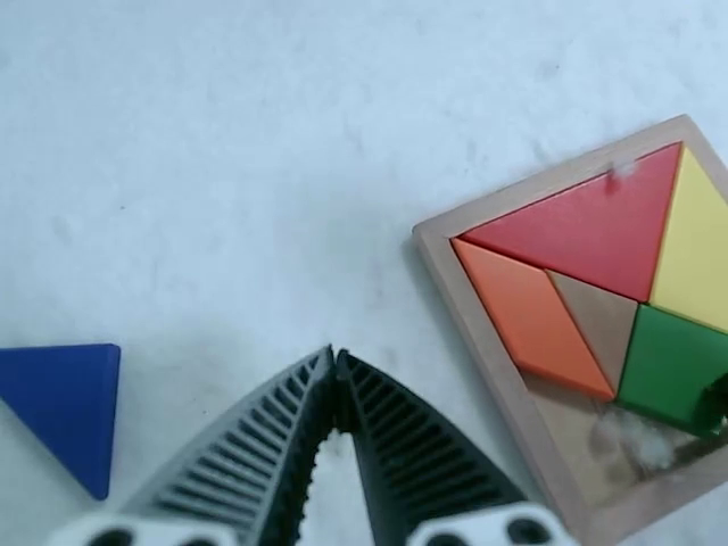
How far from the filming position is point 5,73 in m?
0.194

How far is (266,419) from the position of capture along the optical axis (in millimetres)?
99

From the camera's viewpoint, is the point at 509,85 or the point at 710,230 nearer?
the point at 710,230

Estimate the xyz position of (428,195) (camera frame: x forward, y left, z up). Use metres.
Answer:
(0.188, -0.023, 0.028)

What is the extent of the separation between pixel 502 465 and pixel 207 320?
10.7 centimetres

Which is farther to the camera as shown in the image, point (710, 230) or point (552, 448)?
point (710, 230)

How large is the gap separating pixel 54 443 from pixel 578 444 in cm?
16.0

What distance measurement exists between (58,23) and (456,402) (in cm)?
20.8

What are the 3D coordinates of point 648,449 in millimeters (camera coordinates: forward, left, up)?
(164, -90, -57)

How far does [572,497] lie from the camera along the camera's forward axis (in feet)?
0.515

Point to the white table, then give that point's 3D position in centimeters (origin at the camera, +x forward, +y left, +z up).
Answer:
(228, 138), at (19.0, 5.1, 5.0)

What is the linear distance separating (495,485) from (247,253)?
11.9cm

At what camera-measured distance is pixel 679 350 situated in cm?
16.8

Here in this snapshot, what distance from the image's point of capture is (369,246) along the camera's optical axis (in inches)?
7.13

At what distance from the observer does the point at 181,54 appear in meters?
0.200

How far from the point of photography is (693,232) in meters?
0.181

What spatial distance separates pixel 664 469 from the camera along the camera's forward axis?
6.39 inches

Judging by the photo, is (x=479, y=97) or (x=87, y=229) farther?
(x=479, y=97)
